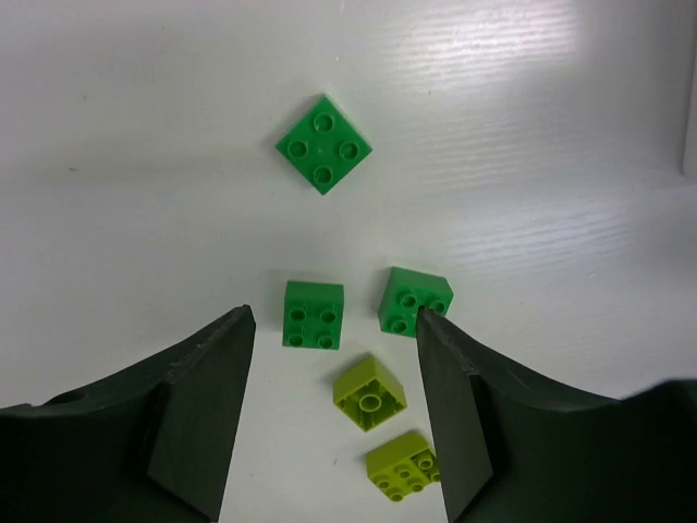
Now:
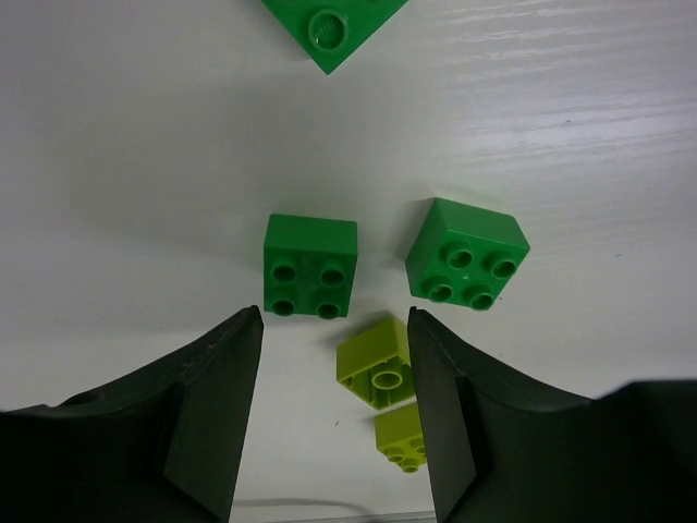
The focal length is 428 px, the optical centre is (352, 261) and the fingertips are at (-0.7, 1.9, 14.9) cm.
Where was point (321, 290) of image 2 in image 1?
[321, 327]
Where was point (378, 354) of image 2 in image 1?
[362, 379]
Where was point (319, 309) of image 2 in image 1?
[320, 342]
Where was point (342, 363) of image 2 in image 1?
[336, 391]
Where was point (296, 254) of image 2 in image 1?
[304, 302]
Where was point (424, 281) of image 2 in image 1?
[388, 319]
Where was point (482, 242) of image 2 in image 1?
[423, 291]
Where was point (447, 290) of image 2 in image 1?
[403, 324]
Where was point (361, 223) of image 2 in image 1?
[346, 286]
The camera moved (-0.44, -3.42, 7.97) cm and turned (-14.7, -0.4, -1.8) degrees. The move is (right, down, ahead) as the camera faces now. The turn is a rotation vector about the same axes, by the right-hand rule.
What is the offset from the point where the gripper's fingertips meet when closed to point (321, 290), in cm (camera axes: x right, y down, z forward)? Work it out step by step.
In image 1: (321, 327)
Lens distortion: small
With the camera's turn undone = (321, 327) rotated by (14.7, 0.4, 1.8) degrees = (324, 216)
Shift in y = 216 − 290 = -74 px
Pixels from centre = 216 − 261 = -45 px
Depth = (focal length × move down − pixels from centre × move ahead) ÷ shift = (428 × (-3.42) − (-45) × 7.97) ÷ (-74) = (-1463.76 − (-358.65)) ÷ (-74) = -1105.11 ÷ (-74) = 14.9 cm
Right of the camera = (x − centre x) × depth ÷ focal length = (321 − 352) × 14.9 ÷ 428 = -1.1 cm
Down from the camera = (y − centre y) × depth ÷ focal length = (290 − 261) × 14.9 ÷ 428 = 1.0 cm
From the fingertips = (right, down, depth) − fingertips = (-1.1, 1.0, 14.9) − (-0.7, 1.9, 14.9) = (-0.4, -0.9, 0.0) cm
Between the fingers? maybe
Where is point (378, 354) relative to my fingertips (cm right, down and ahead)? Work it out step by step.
In image 1: (362, 379)
Lens distortion: small
With the camera's turn undone = (362, 379) rotated by (14.7, 0.4, 1.8) degrees = (363, 267)
Shift in y = 267 − 354 = -87 px
Pixels from centre = 267 − 261 = 6 px
Depth = (focal length × move down − pixels from centre × move ahead) ÷ shift = (428 × (-3.42) − 6 × 7.97) ÷ (-87) = (-1463.76 − 47.82) ÷ (-87) = -1511.58 ÷ (-87) = 17.4 cm
Right of the camera = (x − centre x) × depth ÷ focal length = (378 − 352) × 17.4 ÷ 428 = 1.1 cm
Down from the camera = (y − centre y) × depth ÷ focal length = (354 − 261) × 17.4 ÷ 428 = 3.8 cm
From the fingertips = (right, down, depth) − fingertips = (1.1, 3.8, 17.4) − (-0.7, 1.9, 14.9) = (1.8, 1.9, 2.5) cm
Between the fingers? no
